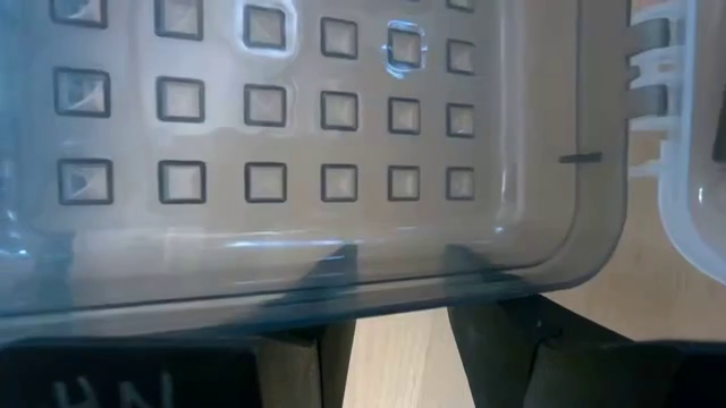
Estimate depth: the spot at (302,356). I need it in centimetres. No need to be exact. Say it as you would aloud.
Five centimetres
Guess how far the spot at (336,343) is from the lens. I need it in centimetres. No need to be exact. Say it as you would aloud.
Seven centimetres
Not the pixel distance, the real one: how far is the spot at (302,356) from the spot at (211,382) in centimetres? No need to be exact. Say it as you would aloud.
Two centimetres
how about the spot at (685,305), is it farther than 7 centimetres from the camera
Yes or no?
Yes
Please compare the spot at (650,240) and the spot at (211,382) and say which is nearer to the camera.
The spot at (211,382)
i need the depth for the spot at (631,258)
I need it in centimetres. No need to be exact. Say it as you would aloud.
Eleven centimetres
